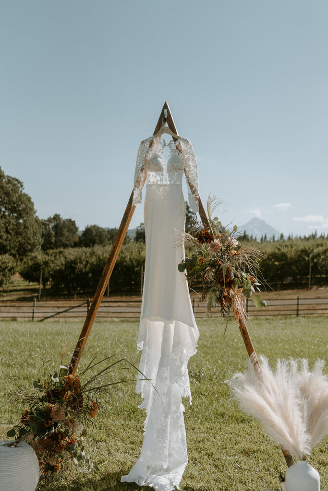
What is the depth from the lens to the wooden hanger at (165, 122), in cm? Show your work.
Edges: (168, 109), (156, 137)
Actual size parallel to the image plane ≈ 22.8 cm
Apparent size = √((168 - 156)² + (137 - 109)²) = 30 px
Focal length ≈ 380 px
Distance from the camera = focal length · actual size / apparent size = 380 · 22.8 / 30 = 288.8 cm
